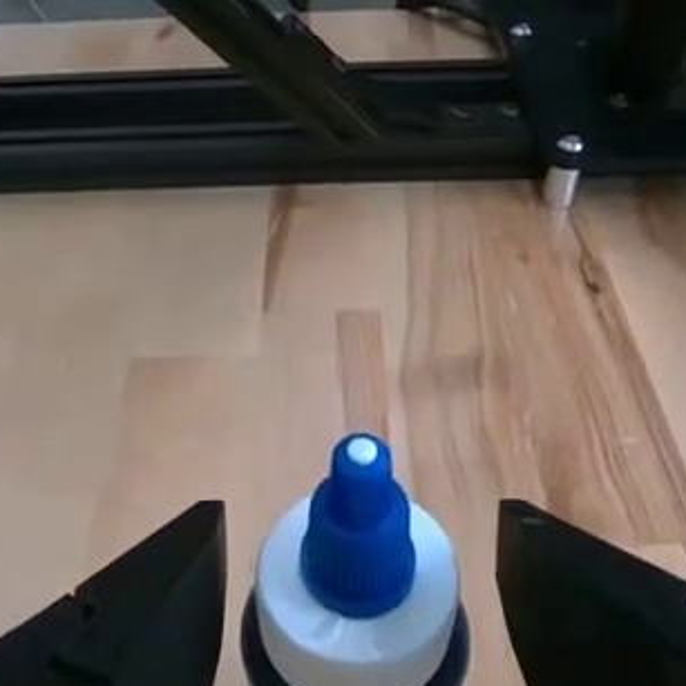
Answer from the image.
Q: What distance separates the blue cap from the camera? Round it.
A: 3 inches
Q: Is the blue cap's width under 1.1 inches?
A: yes
